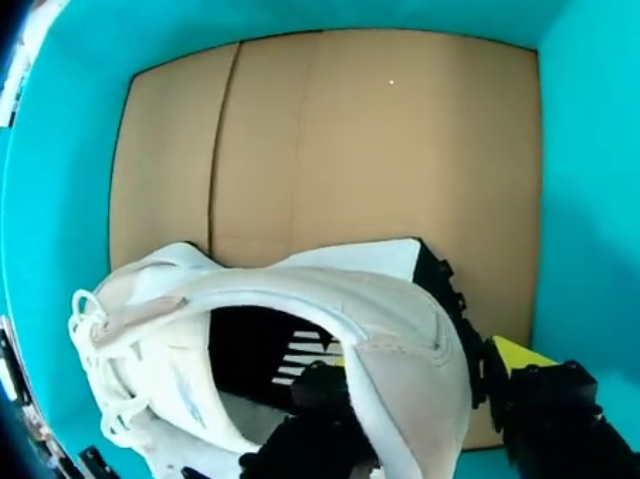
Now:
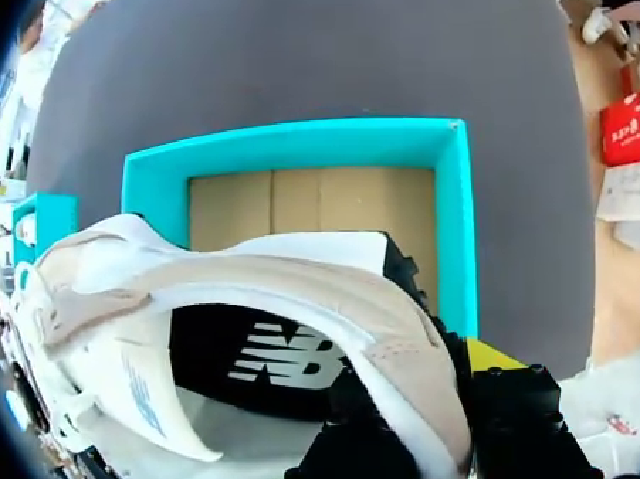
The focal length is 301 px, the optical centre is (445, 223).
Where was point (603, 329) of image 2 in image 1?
out of view
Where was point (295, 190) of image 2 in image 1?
[270, 67]
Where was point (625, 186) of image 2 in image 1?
out of view
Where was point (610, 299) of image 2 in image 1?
out of view
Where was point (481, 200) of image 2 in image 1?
hidden
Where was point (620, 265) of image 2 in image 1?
out of view
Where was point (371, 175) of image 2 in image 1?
[417, 42]
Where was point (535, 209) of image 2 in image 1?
out of view
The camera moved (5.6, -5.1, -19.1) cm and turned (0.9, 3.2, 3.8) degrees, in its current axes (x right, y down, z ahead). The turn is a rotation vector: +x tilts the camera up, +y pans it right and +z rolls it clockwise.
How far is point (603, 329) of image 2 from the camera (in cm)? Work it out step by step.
Same point in image 1: out of view, so can't triangulate
Depth by eye: about 128.8 cm
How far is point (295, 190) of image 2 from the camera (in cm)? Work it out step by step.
Same point in image 1: (270, 67)
Lens distortion: too large to triangulate
Depth by eye: about 33.9 cm
